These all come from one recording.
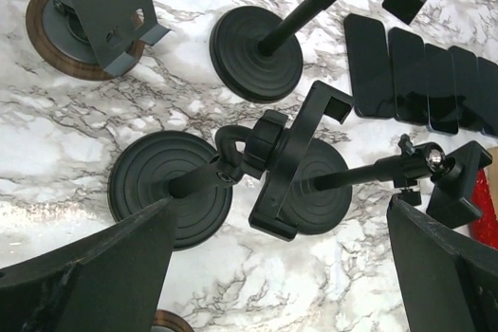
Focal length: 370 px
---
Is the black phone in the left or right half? Right
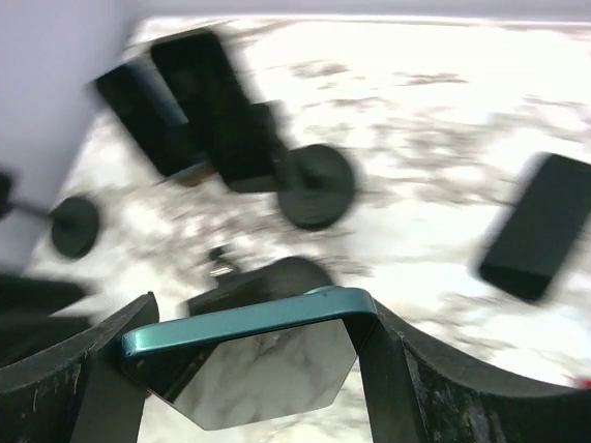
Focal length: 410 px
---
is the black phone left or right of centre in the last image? Left
